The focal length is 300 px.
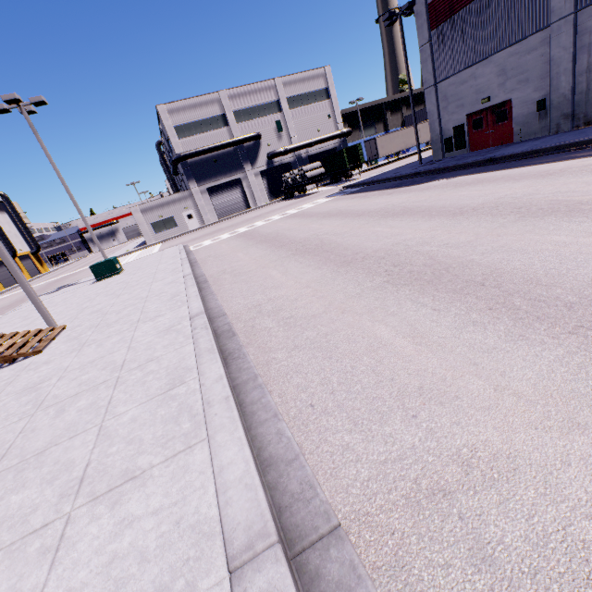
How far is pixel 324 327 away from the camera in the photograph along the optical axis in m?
4.74

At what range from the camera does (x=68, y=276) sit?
112ft

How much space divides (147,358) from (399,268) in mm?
5020

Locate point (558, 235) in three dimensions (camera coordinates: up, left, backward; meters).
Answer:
(1.06, -4.61, -5.20)

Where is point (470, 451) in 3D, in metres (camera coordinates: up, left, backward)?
(-1.20, -1.34, -2.27)

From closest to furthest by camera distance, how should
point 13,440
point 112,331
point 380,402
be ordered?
point 380,402, point 13,440, point 112,331

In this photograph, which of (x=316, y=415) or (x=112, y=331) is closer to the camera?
(x=316, y=415)

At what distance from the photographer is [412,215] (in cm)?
995

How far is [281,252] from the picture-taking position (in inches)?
424

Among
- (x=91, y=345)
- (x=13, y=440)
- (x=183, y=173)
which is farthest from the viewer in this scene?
(x=183, y=173)

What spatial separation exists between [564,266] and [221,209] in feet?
139

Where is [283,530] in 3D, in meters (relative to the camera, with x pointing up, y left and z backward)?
(-1.66, 0.09, -2.10)

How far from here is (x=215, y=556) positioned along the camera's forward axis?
6.21 ft

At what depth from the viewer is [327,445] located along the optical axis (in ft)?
8.91

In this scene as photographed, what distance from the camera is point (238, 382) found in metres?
3.95

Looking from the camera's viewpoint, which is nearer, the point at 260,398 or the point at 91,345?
the point at 260,398

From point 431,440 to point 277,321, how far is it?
3472 millimetres

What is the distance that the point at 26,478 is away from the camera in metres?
3.16

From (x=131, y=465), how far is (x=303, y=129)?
1906 inches

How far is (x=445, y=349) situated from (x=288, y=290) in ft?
13.1

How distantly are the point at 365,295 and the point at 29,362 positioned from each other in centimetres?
794

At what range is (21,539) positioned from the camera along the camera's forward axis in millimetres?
2467

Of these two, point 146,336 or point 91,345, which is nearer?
point 146,336
